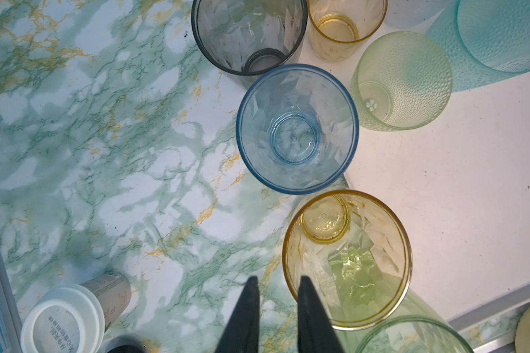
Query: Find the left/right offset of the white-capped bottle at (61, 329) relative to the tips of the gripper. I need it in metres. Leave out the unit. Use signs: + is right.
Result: -0.206
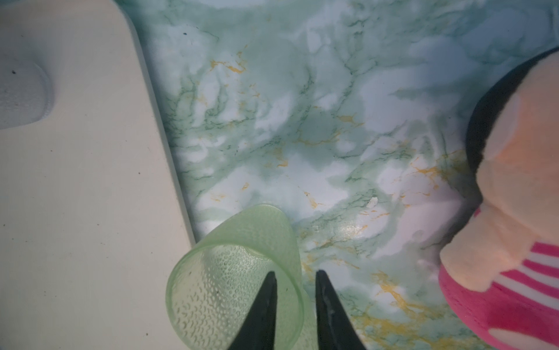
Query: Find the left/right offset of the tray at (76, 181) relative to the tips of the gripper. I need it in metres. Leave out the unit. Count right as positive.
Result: -0.196
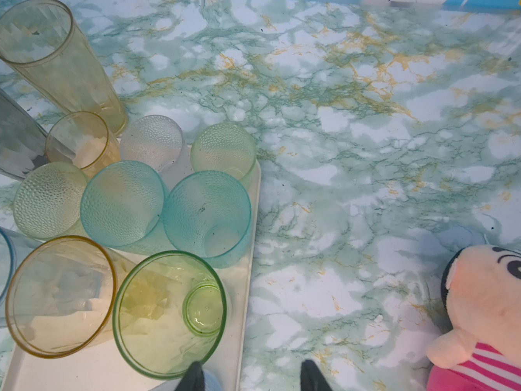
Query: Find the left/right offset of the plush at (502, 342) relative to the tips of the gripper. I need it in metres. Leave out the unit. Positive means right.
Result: +0.231
